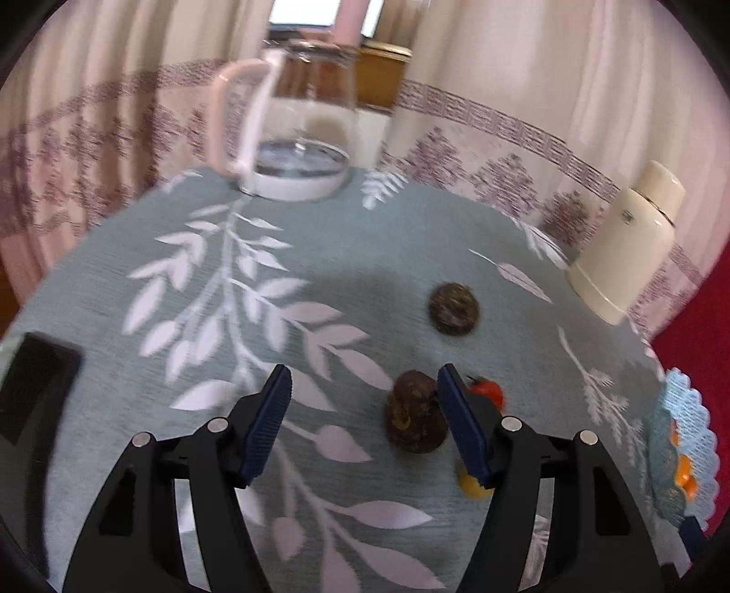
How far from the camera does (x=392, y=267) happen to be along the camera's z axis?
0.247m

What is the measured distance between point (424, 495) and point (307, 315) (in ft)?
0.435

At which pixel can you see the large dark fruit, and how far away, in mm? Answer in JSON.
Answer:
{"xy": [415, 424], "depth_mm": 120}

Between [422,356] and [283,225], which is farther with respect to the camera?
[283,225]

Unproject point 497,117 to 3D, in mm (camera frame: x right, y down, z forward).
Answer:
(240, -322, 379)

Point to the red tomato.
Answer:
(486, 389)

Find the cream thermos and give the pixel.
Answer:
[625, 260]

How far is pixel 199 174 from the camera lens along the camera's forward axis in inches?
12.14

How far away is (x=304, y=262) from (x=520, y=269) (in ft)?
0.836

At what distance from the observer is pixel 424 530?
0.101 m

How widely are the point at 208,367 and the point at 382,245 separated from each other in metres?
0.189

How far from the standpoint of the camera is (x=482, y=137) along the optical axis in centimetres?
41.2

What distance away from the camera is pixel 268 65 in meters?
0.194

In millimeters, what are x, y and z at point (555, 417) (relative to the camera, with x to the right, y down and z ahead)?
(147, 90, 163)

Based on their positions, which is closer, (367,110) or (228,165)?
(228,165)

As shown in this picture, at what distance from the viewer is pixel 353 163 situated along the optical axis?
49.2 cm

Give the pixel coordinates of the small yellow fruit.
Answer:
[474,486]

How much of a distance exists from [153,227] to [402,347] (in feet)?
0.802

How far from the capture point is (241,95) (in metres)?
0.225

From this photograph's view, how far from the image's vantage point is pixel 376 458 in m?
0.127

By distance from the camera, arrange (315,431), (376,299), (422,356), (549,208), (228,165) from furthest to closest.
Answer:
(549,208)
(228,165)
(376,299)
(422,356)
(315,431)
